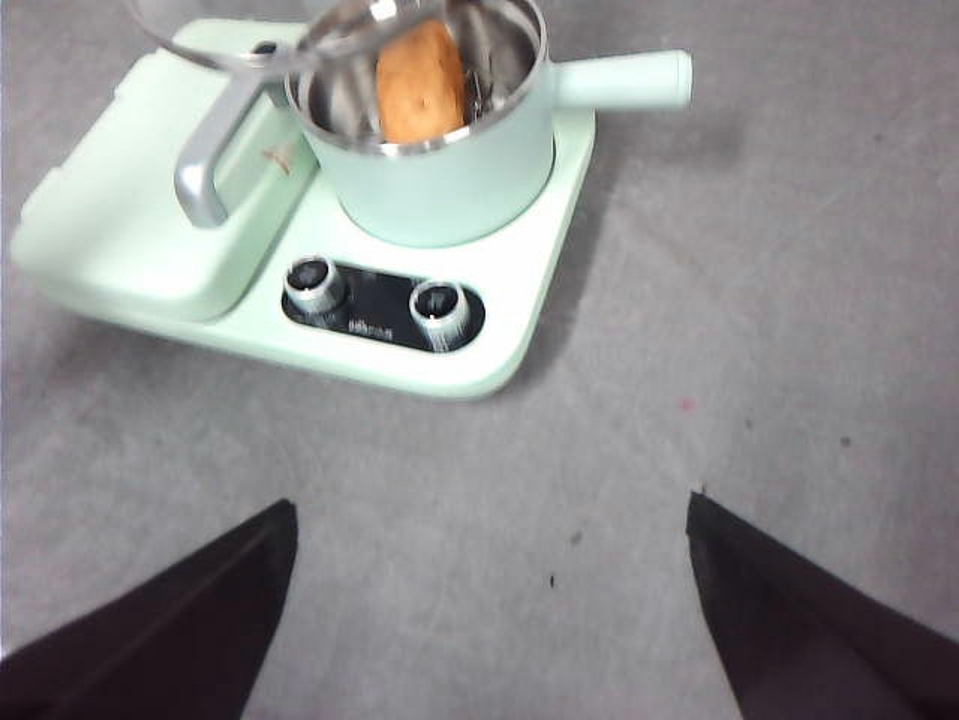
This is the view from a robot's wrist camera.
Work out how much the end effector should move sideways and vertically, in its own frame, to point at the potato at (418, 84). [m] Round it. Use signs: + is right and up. (-0.04, 0.08)
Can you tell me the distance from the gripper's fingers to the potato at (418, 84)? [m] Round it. 0.32
